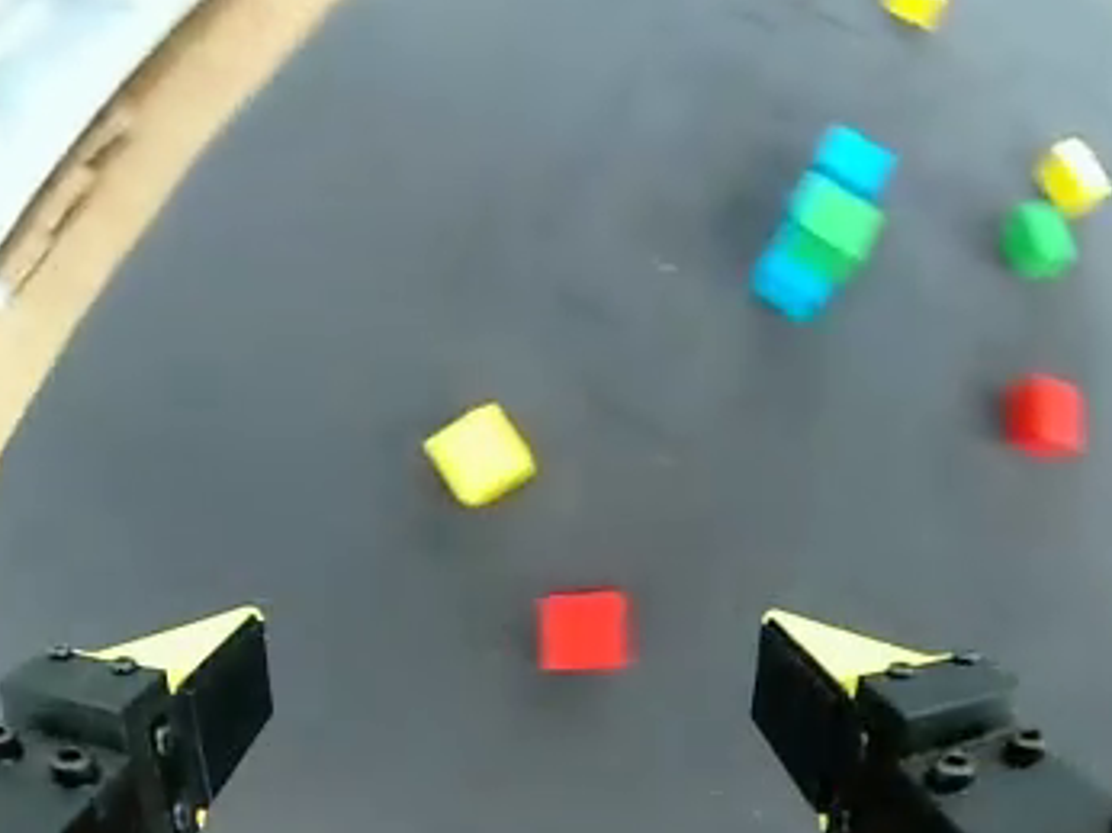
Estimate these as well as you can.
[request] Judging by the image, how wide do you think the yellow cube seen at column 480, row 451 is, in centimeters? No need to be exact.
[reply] 4 cm
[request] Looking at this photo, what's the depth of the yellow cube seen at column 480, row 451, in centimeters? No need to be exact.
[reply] 28 cm
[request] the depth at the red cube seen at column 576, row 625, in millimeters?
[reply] 255 mm
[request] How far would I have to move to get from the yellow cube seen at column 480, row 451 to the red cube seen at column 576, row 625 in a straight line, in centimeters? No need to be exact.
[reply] 8 cm
